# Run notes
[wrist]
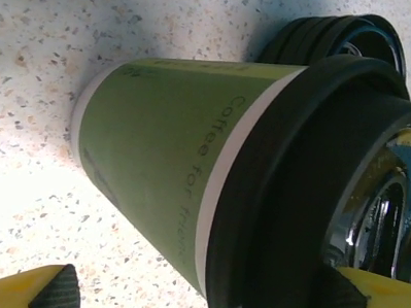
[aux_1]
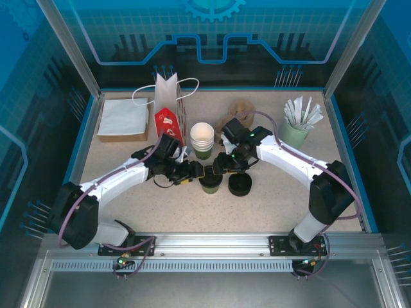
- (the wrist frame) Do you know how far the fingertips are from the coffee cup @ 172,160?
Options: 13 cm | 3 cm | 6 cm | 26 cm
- 3 cm
